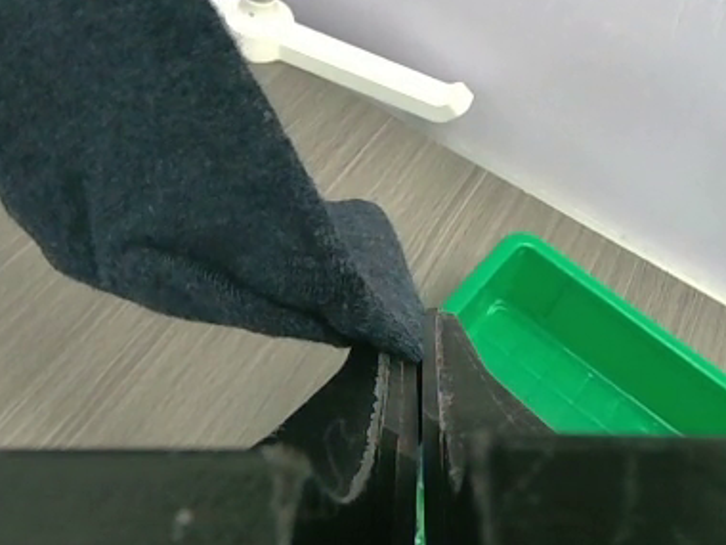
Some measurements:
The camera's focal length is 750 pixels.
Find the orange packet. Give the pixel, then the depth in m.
I don't see the orange packet anywhere in the frame.

distance camera the spot at pixel <388, 136>
0.598 meters

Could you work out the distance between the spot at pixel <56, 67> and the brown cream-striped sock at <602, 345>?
There isn't a brown cream-striped sock in this view.

Point to the sock, then give the depth in m.
<107, 60>, 0.119 meters

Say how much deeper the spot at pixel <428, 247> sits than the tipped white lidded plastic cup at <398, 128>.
I can't tell, because I don't see any tipped white lidded plastic cup.

